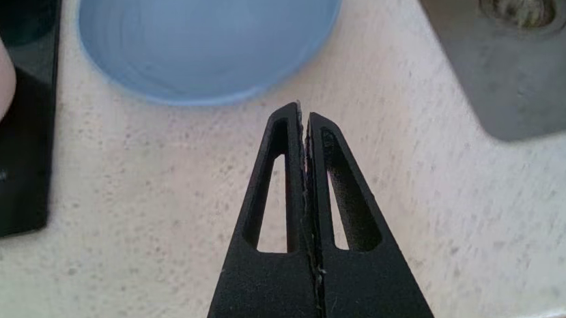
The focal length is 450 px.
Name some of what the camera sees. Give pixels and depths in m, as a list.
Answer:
- plate [209, 3]: 0.349 m

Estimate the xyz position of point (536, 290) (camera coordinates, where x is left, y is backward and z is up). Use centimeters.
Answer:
(-13.8, -25.1, -7.1)

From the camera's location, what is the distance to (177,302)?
0.830 ft

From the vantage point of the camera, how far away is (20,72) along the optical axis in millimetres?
323

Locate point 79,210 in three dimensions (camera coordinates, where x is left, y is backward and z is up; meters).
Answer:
(0.131, -0.278, -0.033)

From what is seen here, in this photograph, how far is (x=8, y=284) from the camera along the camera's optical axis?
0.259 metres

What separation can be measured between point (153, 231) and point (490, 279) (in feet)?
0.643

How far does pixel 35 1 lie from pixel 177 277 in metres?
0.268

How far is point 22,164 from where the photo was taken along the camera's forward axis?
0.288 metres

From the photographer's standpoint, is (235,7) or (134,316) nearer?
(134,316)

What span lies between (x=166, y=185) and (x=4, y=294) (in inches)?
4.50

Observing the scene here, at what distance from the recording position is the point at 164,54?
1.068 feet

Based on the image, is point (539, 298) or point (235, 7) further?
point (235, 7)

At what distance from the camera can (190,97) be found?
29.8cm

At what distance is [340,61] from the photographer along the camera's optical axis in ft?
1.060

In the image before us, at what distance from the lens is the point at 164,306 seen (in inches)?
9.93

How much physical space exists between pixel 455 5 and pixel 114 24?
499mm
